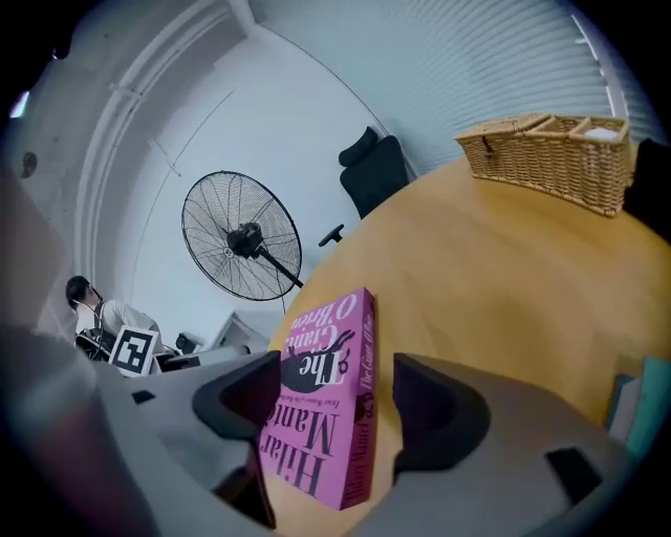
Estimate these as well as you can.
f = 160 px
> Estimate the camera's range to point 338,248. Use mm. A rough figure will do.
534 millimetres
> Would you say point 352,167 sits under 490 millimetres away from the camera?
nope
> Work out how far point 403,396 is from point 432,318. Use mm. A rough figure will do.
112 millimetres
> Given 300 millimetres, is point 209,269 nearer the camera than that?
nope
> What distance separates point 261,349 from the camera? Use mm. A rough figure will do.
1804 millimetres
